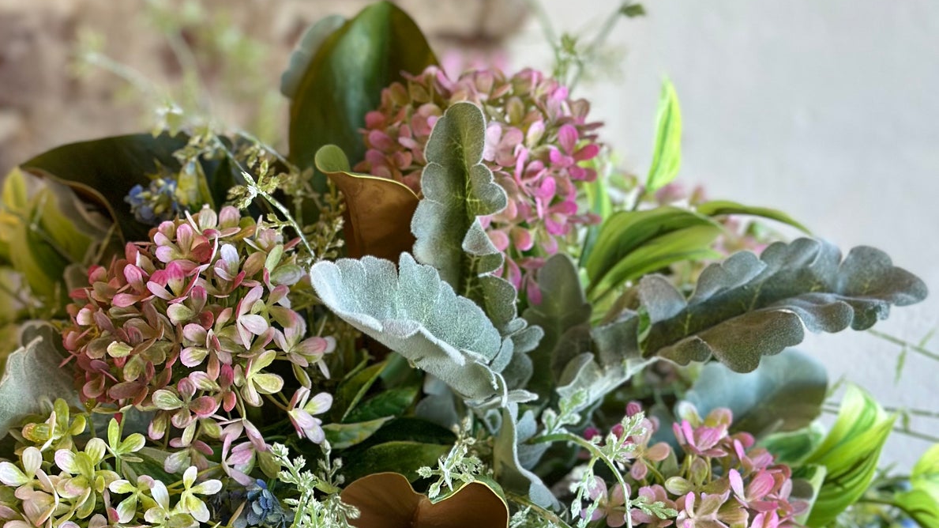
the silvery green foliage located at 467,233 z-depth	83.1 centimeters
the hydrangea flower cluster located at 200,333 depth from viewpoint	79.8 centimeters
the silvery green foliage located at 467,233 width	4.3 centimeters
the hydrangea flower cluster located at 200,333 real width	12.0 centimeters
